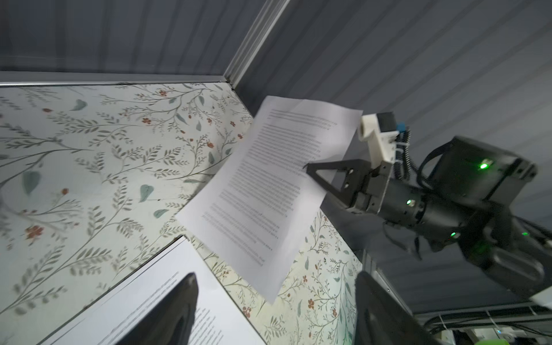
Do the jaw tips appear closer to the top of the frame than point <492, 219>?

No.

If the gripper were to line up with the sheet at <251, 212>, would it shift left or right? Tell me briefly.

Looks like left.

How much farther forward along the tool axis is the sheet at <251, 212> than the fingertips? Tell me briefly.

Approximately 190 millimeters.

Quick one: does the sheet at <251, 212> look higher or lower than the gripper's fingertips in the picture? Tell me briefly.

In the picture, the sheet at <251, 212> appears higher than the gripper's fingertips.

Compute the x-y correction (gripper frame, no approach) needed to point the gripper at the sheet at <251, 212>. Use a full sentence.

It's 36 millimeters to the left and 105 millimeters down in the gripper's frame.

